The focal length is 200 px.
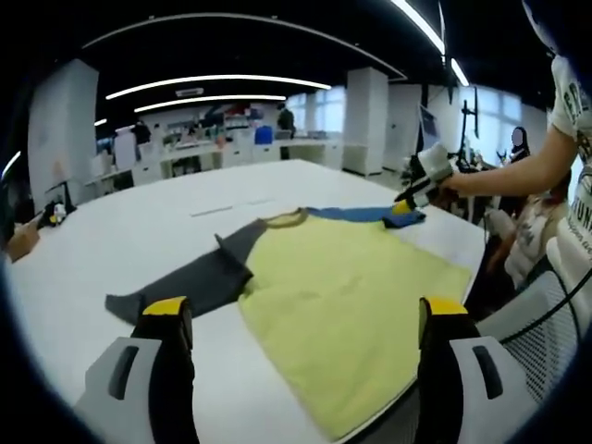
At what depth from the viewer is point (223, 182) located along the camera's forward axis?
77.7 centimetres

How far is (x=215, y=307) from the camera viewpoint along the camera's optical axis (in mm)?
237

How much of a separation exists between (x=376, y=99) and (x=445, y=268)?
14.283 ft

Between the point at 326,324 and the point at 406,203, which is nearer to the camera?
the point at 326,324

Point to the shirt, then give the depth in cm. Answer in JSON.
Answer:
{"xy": [341, 295], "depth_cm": 27.8}

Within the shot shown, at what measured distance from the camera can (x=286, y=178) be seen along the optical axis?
2.768 ft

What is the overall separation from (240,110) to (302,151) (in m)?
3.166

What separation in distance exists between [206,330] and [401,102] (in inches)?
204.17

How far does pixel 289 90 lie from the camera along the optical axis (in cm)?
518.5

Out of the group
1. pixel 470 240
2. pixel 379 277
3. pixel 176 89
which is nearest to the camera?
pixel 379 277

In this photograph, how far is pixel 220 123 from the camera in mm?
4802

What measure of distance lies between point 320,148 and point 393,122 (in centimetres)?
246.7

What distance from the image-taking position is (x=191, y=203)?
0.564 meters

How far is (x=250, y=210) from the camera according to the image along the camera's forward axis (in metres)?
0.526

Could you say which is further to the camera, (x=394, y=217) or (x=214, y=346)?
(x=394, y=217)

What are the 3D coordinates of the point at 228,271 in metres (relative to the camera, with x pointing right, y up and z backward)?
(-0.127, -0.088, -0.300)

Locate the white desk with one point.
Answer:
(120, 230)

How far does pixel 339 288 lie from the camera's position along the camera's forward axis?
0.960 feet

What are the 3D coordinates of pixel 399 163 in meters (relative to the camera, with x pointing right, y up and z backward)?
(2.268, 1.322, -4.189)
